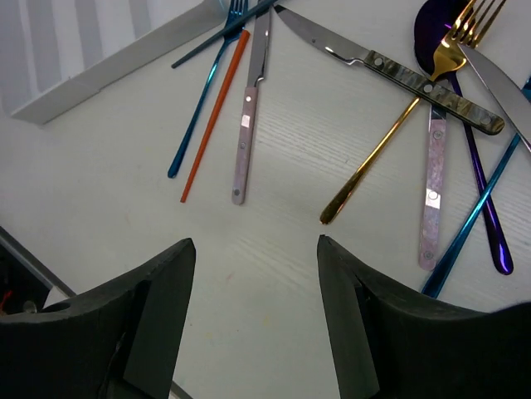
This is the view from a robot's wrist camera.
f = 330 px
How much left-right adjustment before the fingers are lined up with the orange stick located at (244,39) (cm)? 1.6 centimetres to the left
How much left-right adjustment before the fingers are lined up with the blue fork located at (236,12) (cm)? 2.4 centimetres to the left
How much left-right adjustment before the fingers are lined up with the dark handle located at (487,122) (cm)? 15.9 centimetres to the right
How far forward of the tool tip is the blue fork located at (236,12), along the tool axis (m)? 0.280 metres
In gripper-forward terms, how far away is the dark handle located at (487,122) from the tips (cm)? 10.5 centimetres
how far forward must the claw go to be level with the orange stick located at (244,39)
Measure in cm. 25.4 centimetres
